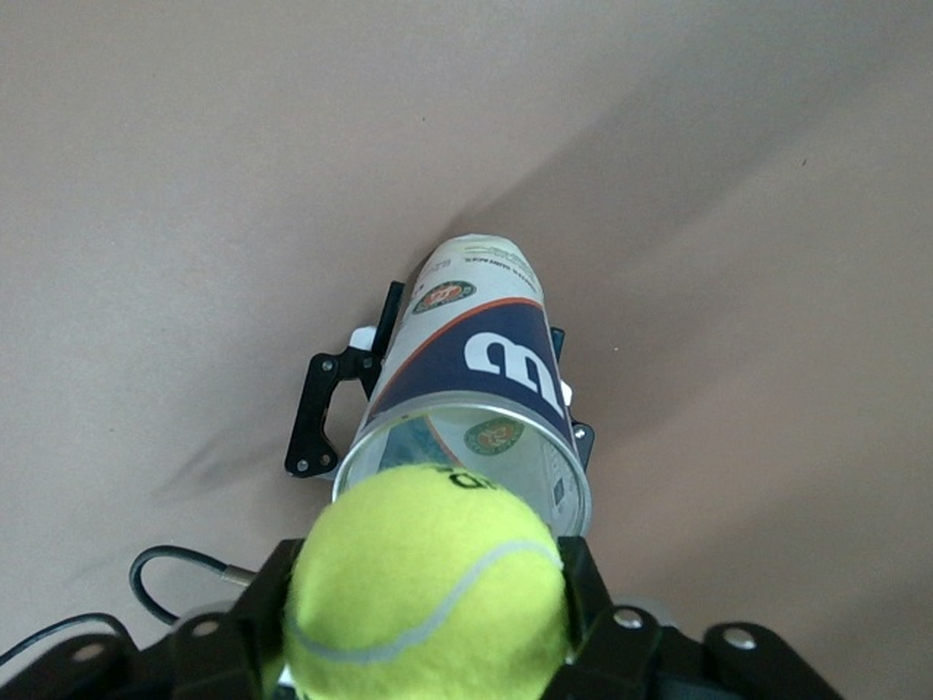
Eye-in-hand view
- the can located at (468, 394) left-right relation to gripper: right
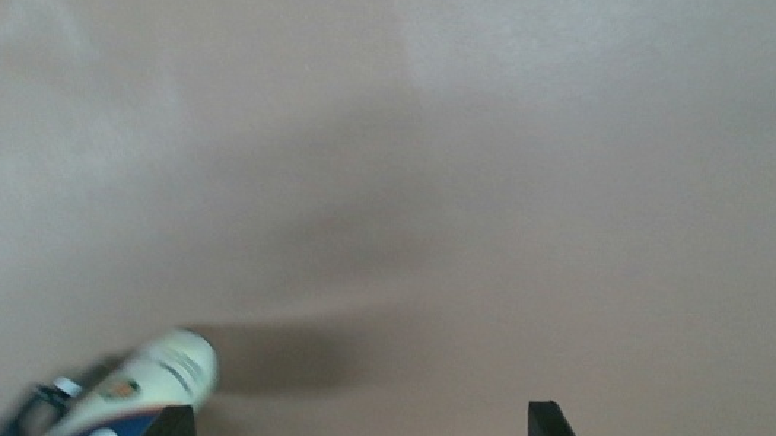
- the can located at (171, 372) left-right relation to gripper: left
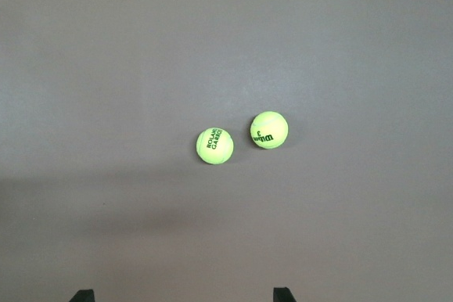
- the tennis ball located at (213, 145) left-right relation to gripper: right
